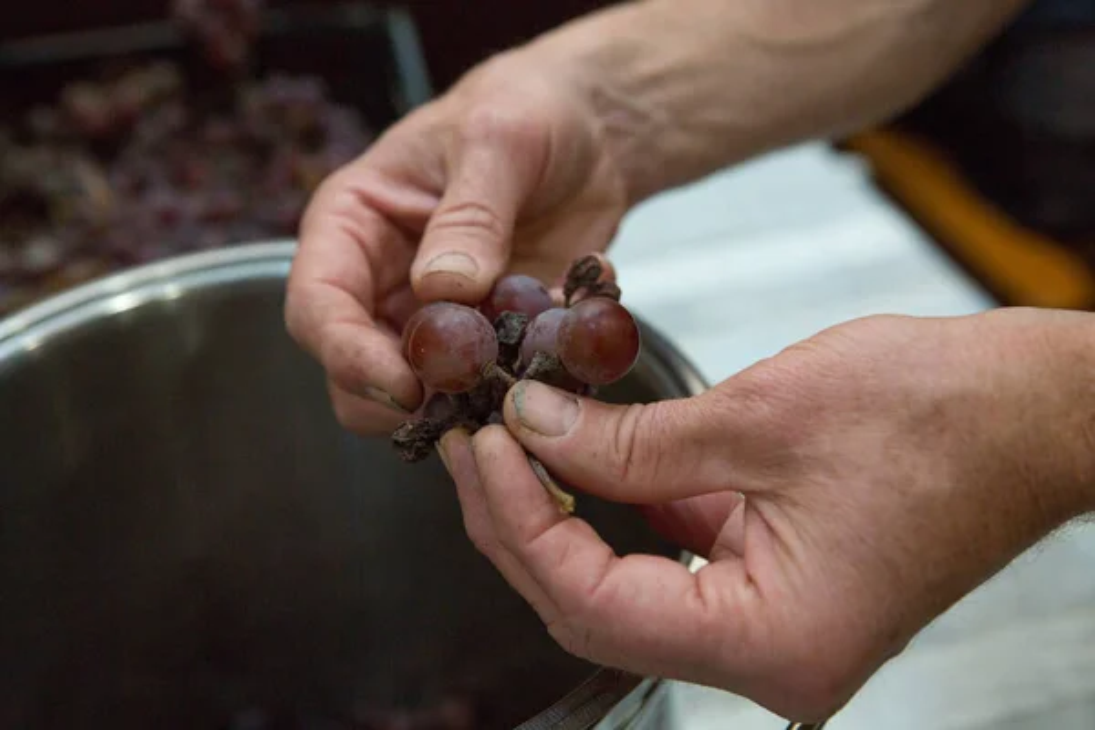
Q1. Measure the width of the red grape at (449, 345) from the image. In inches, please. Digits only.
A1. 0.8

